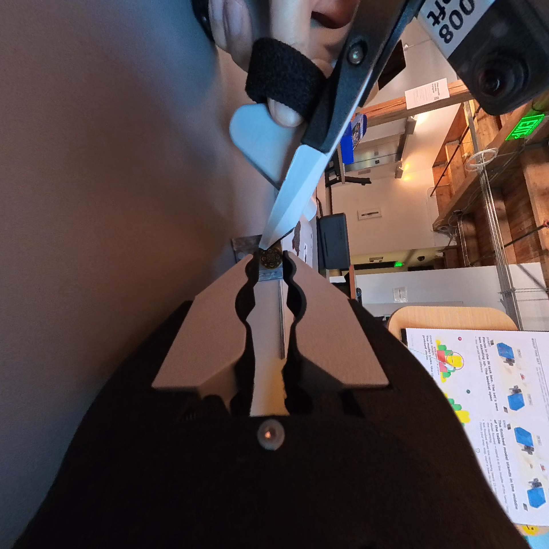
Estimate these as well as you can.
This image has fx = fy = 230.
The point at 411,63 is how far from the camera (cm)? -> 494.2 cm
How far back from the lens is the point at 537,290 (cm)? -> 343.9 cm
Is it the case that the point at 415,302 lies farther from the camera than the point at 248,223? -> Yes
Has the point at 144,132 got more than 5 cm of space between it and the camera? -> Yes
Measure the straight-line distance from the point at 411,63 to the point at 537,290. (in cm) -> 509.4 cm
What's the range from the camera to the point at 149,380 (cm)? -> 6.5 cm
